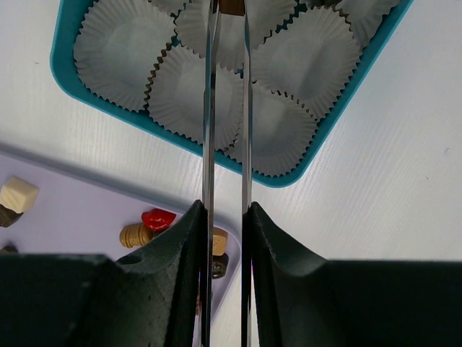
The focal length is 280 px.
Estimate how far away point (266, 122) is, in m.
0.239
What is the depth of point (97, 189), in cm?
27.2
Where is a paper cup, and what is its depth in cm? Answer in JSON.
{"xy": [124, 34], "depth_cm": 21.5}
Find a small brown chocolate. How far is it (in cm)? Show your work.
Location: (9, 217)
Endpoints: (3, 227), (11, 209)
Size in the image = √((11 - 3)² + (227 - 209)²) = 20 px
Actual size ≈ 1.9 cm
Depth = focal length × actual size / size in the image = 280 × 1.9 / 20 = 26.6 cm
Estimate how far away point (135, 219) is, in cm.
28.3
